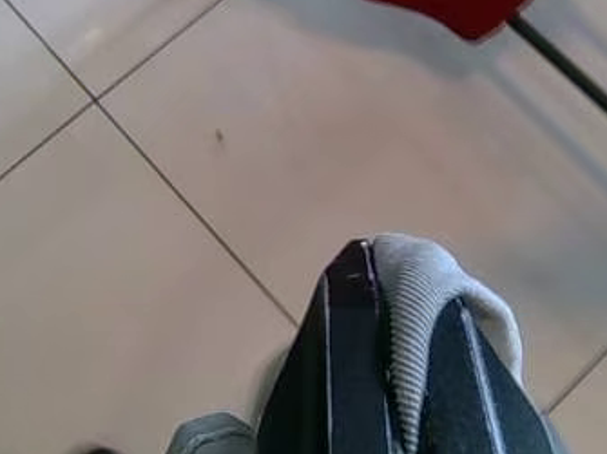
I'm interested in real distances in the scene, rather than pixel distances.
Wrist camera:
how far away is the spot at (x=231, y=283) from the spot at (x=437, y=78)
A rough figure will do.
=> Somewhere around 322 millimeters.
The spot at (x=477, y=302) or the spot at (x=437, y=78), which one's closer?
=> I'd say the spot at (x=477, y=302).
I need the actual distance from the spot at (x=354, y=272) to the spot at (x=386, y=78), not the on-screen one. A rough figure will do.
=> Just about 757 millimeters.
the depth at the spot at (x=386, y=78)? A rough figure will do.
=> Approximately 823 millimeters.
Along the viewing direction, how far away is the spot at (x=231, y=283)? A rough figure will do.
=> It's about 789 millimeters away.
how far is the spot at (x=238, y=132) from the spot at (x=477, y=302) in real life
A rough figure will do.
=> Just about 721 millimeters.
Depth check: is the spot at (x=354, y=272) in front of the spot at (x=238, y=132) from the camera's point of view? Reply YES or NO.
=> YES
